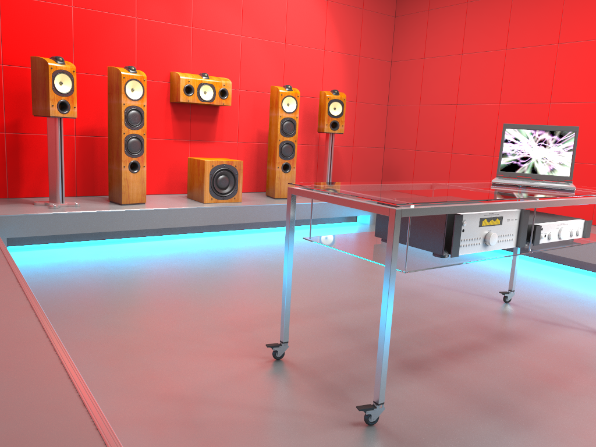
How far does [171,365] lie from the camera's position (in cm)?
191

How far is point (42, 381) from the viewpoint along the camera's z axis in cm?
124

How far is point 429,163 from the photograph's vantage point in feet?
18.6

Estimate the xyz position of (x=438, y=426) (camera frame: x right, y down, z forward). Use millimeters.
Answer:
(435, 630, 1599)

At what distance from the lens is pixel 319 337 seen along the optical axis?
2.25 m

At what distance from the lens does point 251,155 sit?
204 inches

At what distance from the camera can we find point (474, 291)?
3069 millimetres

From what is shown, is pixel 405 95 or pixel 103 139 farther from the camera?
pixel 405 95

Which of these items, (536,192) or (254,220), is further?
(254,220)

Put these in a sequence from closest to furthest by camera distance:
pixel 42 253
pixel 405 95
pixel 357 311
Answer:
pixel 357 311 < pixel 42 253 < pixel 405 95

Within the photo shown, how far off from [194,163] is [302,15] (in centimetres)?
203

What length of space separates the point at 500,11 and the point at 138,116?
11.4 feet

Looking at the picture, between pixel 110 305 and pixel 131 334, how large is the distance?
0.39 meters

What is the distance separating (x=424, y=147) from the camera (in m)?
5.71

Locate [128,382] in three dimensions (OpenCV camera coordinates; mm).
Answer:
(-579, 545, 1767)

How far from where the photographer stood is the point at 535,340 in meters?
2.36

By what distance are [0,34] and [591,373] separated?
427cm

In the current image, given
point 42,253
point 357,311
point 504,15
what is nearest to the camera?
point 357,311

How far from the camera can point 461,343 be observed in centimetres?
227

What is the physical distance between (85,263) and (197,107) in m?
2.07

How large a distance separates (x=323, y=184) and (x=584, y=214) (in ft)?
11.1

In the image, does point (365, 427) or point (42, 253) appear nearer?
point (365, 427)

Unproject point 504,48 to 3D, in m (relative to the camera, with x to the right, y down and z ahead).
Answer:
(1.94, -1.65, 4.86)
